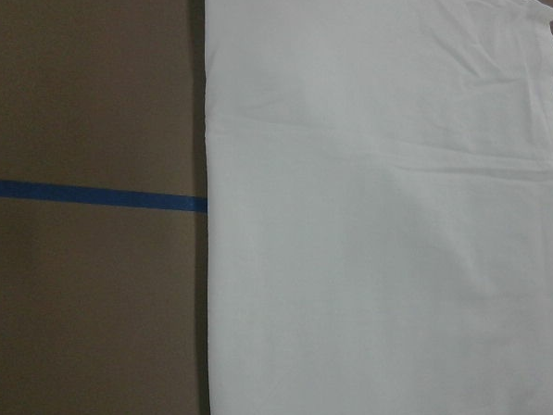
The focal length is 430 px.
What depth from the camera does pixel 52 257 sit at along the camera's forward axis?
0.254 meters

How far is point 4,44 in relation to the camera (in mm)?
260

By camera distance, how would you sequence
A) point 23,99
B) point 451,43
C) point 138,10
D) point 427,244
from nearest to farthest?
point 23,99, point 138,10, point 427,244, point 451,43

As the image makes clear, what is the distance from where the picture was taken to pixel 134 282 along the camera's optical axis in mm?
266

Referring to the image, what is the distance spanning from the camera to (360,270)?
31.0cm

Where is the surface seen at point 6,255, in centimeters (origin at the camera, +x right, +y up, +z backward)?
(-15.3, -2.7, -24.7)

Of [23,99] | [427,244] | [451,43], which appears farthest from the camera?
[451,43]

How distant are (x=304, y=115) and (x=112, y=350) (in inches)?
7.84

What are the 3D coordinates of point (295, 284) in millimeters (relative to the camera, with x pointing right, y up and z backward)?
(13, -53, -294)

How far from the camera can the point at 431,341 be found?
323 millimetres

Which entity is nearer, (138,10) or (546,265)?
(138,10)

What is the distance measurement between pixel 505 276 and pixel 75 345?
32.3cm

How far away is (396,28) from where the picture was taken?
0.349m

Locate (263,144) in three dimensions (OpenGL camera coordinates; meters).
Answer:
(-0.009, 0.043, -0.298)

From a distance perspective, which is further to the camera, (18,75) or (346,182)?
(346,182)

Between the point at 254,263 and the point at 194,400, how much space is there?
0.301ft

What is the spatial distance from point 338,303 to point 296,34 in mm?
198

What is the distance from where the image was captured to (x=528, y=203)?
14.65 inches

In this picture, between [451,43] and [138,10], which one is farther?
[451,43]

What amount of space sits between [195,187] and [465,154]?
22.5 centimetres

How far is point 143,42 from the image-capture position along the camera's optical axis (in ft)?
0.941

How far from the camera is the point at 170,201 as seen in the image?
279mm

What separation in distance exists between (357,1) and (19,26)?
23.9cm
